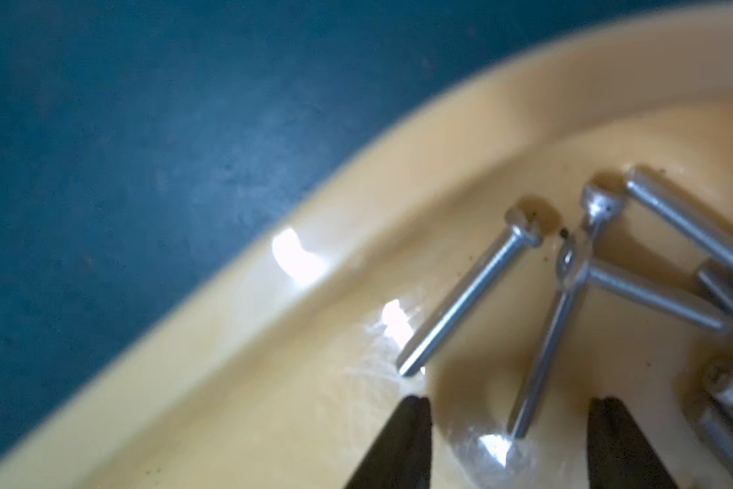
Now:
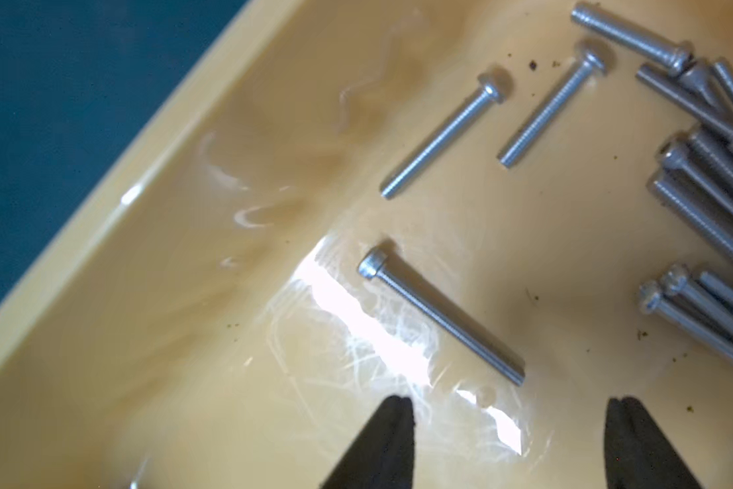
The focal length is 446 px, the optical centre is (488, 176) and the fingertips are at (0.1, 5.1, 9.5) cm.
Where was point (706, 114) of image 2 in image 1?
out of view
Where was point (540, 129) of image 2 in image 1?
[563, 318]
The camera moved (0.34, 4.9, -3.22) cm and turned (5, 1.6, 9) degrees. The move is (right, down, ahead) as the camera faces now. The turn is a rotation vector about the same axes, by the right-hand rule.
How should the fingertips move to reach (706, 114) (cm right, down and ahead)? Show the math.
Match in image 1: out of view, so can't triangulate
Depth by eye ≈ 12.7 cm
Right of the camera ≈ 6.2 cm
Down from the camera ≈ -1.6 cm
From the fingertips = (right, down, depth) - fingertips = (6.2, -1.6, 12.7) - (0.1, 5.1, 9.5) = (6.1, -6.7, 3.2) cm
Would the fingertips close on that exact spot? no
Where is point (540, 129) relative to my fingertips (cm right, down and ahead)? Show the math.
Match in image 1: (563, 318)
Lens distortion: small
Without the rotation = (563, 318) rotated by (-5, -1.6, -9) degrees = (577, 348)
Shift in y = 348 - 129 = 219 px
Pixels from centre = 348 - 176 = 172 px
Depth = (focal length × move down - pixels from centre × move ahead) / shift = (446 × 4.9 - 172 × (-3.22)) / 219 = (2185.4 - (-553.84)) / 219 = 2739.24 / 219 = 12.5 cm
Right of the camera = (x - centre x) × depth / focal length = (540 - 488) × 12.5 / 446 = 1.5 cm
Down from the camera = (y - centre y) × depth / focal length = (129 - 176) × 12.5 / 446 = -1.3 cm
From the fingertips = (right, down, depth) - fingertips = (1.5, -1.3, 12.5) - (0.1, 5.1, 9.5) = (1.4, -6.4, 3.0) cm
Would the fingertips close on that exact spot? no
